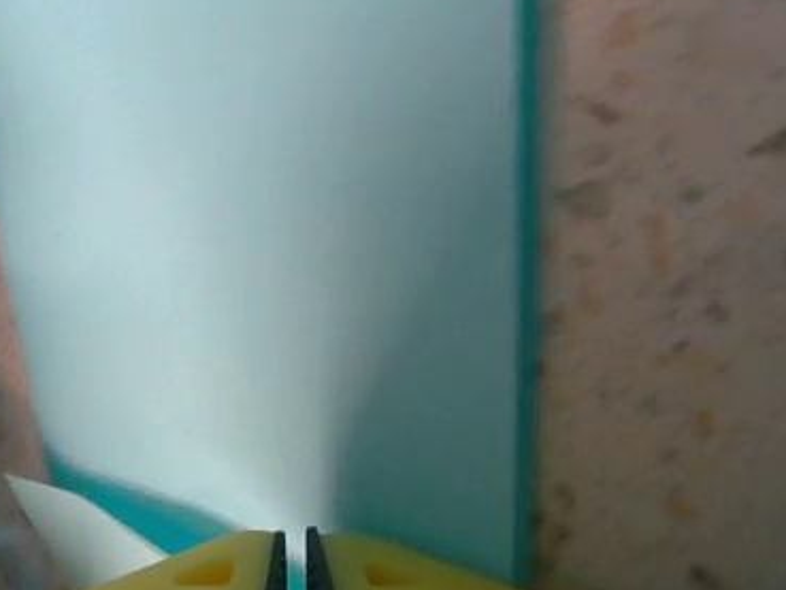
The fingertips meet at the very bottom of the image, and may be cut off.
sideways offset the thin light-cyan paper sheet seen at (241,126) vs gripper

6 mm to the left

How far in front of the tool tip does the thin light-cyan paper sheet seen at (241,126) sit along the approach axis, ignoring sideways offset?

21 mm

